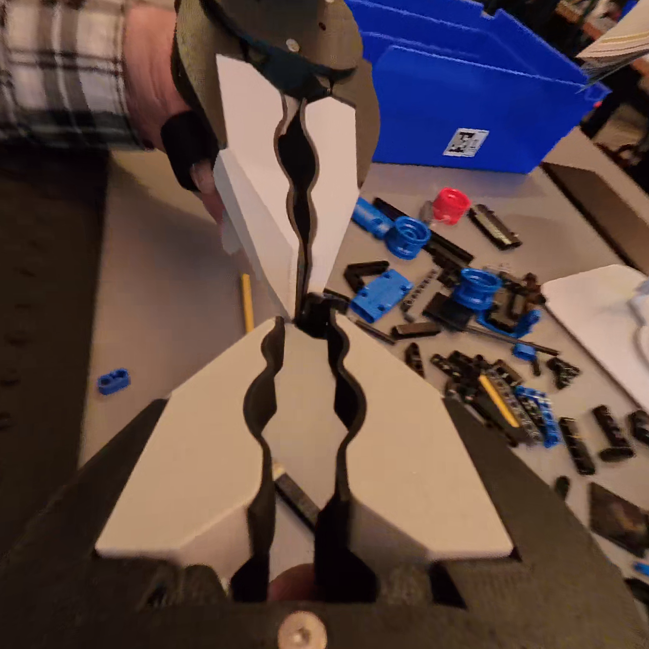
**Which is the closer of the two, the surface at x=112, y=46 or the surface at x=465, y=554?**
surface at x=465, y=554

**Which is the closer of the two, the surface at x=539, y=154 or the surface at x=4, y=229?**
surface at x=4, y=229

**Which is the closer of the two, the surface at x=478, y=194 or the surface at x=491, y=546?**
surface at x=491, y=546

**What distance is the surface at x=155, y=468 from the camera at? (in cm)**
7.3

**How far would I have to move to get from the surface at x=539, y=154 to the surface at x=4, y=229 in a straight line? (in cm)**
53.6

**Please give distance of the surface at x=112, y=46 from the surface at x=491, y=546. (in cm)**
29.4

